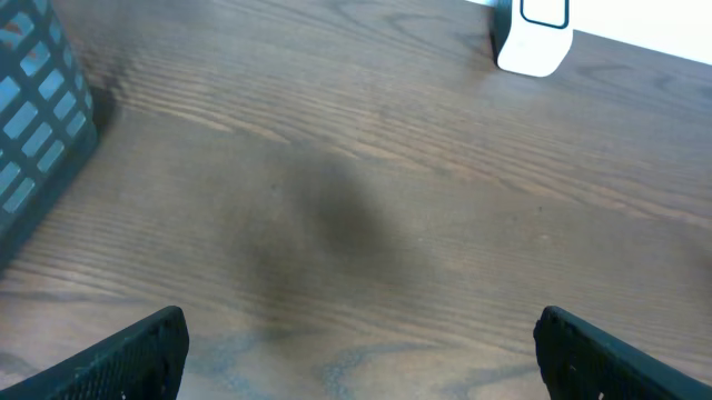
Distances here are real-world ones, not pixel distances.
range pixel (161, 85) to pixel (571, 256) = 19.0 inches.
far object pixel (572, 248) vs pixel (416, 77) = Pixel (416, 77).
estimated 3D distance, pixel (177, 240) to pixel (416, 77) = 13.4 inches.
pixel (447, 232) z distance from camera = 14.7 inches.
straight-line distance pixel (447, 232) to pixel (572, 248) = 5.7 inches.
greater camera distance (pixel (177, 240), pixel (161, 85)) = Pixel (161, 85).
